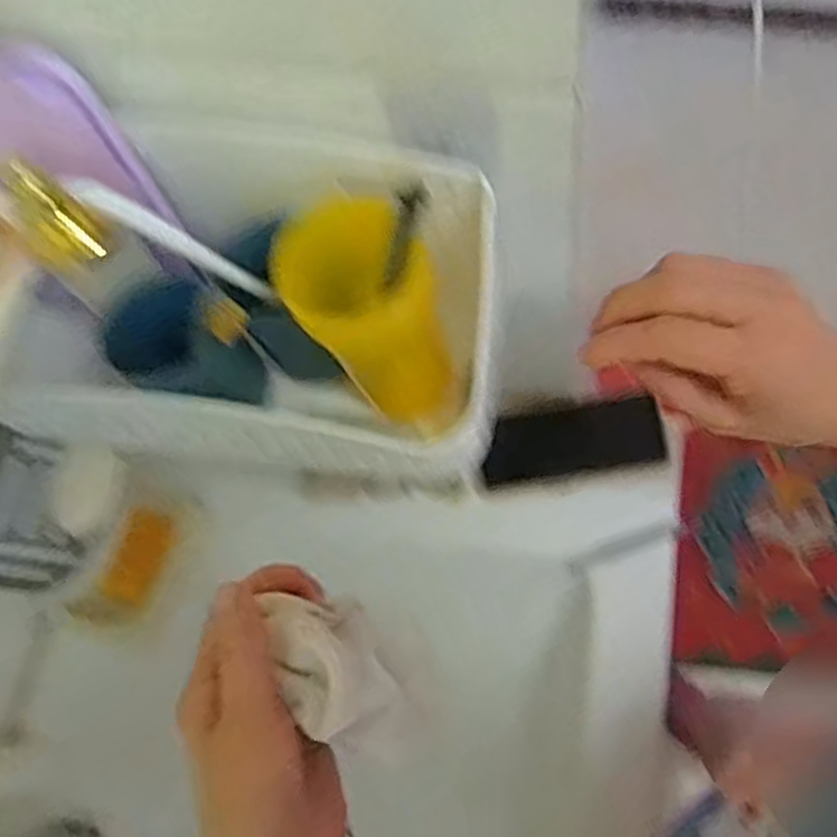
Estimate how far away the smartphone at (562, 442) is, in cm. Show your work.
Edges: (482, 463), (665, 432)
Actual size across the line of sight: about 15.5 cm
Size in pixels = sqrt((665 - 482)^2 + (463 - 432)^2) = 186 px
Focal length: about 800 px
Depth = focal length * actual size / size in pixels = 800 * 15.5 / 186 = 66.7 cm
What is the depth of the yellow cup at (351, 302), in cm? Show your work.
Edges: (295, 213), (452, 423)
Actual size across the line of sight: about 14.3 cm
Size in pixels = sqrt((452 - 295)^2 + (423 - 213)^2) = 262 px
Depth = focal length * actual size / size in pixels = 800 * 14.3 / 262 = 43.7 cm
